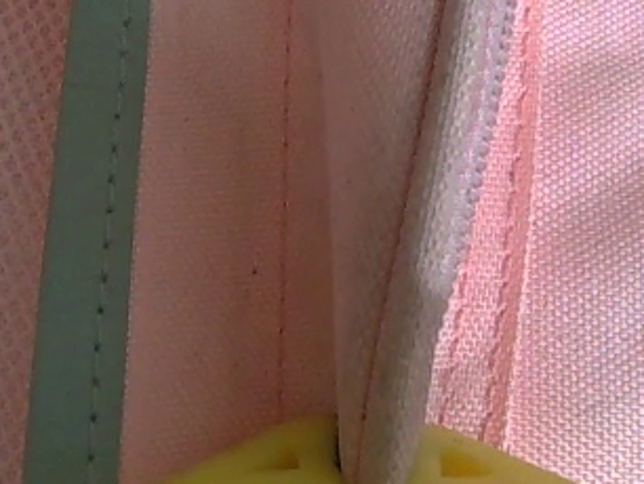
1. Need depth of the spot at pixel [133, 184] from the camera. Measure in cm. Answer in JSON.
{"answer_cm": 10.3}
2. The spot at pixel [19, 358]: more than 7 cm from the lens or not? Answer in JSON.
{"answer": true}
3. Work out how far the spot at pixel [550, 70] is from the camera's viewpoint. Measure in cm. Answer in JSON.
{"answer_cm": 10.7}
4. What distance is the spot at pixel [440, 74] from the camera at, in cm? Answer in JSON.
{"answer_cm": 8.3}
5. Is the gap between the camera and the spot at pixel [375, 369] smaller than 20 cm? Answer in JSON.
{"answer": true}
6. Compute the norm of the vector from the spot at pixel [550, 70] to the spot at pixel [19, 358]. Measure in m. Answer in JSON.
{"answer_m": 0.076}
